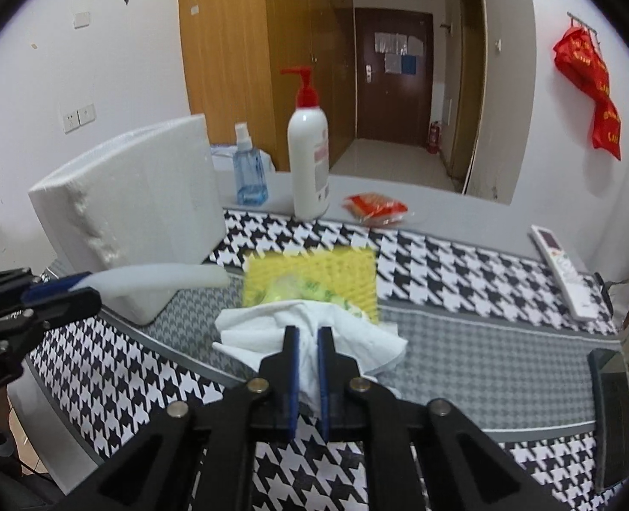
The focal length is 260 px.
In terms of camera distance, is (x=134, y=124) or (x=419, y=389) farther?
(x=134, y=124)

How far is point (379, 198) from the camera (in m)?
0.347

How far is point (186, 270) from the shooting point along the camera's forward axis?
0.147 meters

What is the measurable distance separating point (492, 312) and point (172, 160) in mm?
347

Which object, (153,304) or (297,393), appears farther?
(153,304)

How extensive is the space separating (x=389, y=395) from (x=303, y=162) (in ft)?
0.914

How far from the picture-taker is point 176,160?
0.717ft

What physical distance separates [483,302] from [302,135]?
0.882 feet

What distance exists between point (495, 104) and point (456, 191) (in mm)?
1104

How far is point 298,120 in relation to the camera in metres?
0.276

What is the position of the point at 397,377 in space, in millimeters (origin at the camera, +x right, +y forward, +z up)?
(64, 177, -92)

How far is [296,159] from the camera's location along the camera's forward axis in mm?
300

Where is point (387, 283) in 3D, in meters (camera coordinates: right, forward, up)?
(0.074, 0.257, -0.028)

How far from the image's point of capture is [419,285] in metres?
0.252

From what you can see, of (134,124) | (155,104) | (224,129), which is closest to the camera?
(134,124)

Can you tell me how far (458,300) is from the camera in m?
0.233

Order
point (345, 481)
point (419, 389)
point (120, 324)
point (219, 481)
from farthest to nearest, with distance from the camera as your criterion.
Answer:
point (120, 324), point (419, 389), point (345, 481), point (219, 481)

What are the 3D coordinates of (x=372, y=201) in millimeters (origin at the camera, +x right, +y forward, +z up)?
(78, 344, 73)

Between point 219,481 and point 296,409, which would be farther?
point 296,409

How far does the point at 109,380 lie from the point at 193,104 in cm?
165.9

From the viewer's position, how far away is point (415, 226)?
0.336 m

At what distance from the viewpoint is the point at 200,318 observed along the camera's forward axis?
8.95 inches

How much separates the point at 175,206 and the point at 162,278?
125mm
